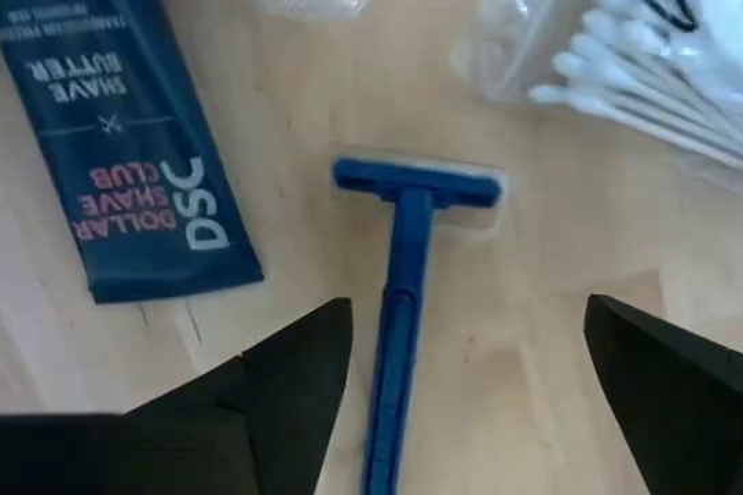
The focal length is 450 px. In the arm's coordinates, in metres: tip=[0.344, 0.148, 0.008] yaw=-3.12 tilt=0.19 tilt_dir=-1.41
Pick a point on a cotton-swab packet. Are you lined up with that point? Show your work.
Cotton-swab packet: pixel (701, 95)
Where the gripper would land: (477, 303)
Gap right in the picture ≈ 0.050 m
Gap up in the picture ≈ 0.054 m
Picture right, in the arm's axes = (cos(yaw), sin(yaw)) = (cos(-3.12), sin(-3.12)) = (-1.000, -0.022)
Picture up, in the arm's axes = (-sin(yaw), cos(yaw)) = (0.022, -1.000)
Move = gap right × picture right + gap up × picture up = 0.050 × (-1.000, -0.022) + 0.054 × (0.022, -1.000) = (-0.049, -0.055) m
New position = tip + move = (0.344, 0.148) + (-0.049, -0.055) = (0.295, 0.093) m
Length of the move = √((-0.049)² + (-0.055)²) = 0.074 m
Lined up (within 0.02 m)? 0.074 ≥ 0.02, so no
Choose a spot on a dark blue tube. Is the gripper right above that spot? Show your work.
Dark blue tube: pixel (136, 151)
Where the gripper would land: (477, 303)
Gap right in the picture ≈ -0.079 m
Gap up in the picture ≈ 0.041 m
Picture right, in the arm's axes = (cos(yaw), sin(yaw)) = (cos(-3.12), sin(-3.12)) = (-1.000, -0.022)
Picture up, in the arm's axes = (-sin(yaw), cos(yaw)) = (0.022, -1.000)
Move = gap right × picture right + gap up × picture up = -0.079 × (-1.000, -0.022) + 0.041 × (0.022, -1.000) = (0.080, -0.039) m
New position = tip + move = (0.344, 0.148) + (0.080, -0.039) = (0.424, 0.109) m
Length of the move = √(0.080² + (-0.039)²) = 0.089 m
Lined up (within 0.02 m)? 0.089 ≥ 0.02, so no
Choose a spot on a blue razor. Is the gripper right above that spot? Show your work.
Blue razor: pixel (398, 303)
Where the gripper would land: (477, 303)
Gap right in the picture ≈ -0.020 m
Gap up in the picture ≈ 0.003 m
Picture right, in the arm's axes = (cos(yaw), sin(yaw)) = (cos(-3.12), sin(-3.12)) = (-1.000, -0.022)
Picture up, in the arm's axes = (-sin(yaw), cos(yaw)) = (0.022, -1.000)
Move = gap right × picture right + gap up × picture up = -0.020 × (-1.000, -0.022) + 0.003 × (0.022, -1.000) = (0.020, -0.003) m
New position = tip + move = (0.344, 0.148) + (0.020, -0.003) = (0.364, 0.145) m
Length of the move = √(0.020² + (-0.003)²) = 0.02022 m
Lined up (within 0.02 m)? 0.02022 ≥ 0.02, so no
